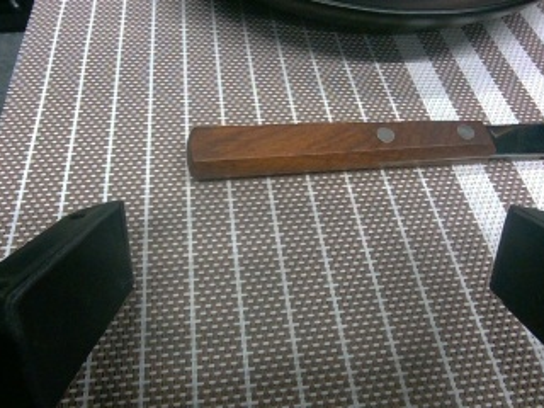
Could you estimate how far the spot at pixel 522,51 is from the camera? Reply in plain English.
From where the picture was taken, the spot at pixel 522,51 is about 15.8 centimetres away.
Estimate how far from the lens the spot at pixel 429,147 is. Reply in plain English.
The spot at pixel 429,147 appears at a camera distance of 12.2 centimetres.
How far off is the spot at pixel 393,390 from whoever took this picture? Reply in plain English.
The spot at pixel 393,390 has a depth from the camera of 9.1 centimetres.
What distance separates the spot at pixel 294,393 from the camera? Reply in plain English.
The distance between the lens and the spot at pixel 294,393 is 9.1 centimetres.
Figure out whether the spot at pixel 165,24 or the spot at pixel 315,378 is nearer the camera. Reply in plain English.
Checking the spot at pixel 315,378 against the spot at pixel 165,24, the one with less depth is the spot at pixel 315,378.
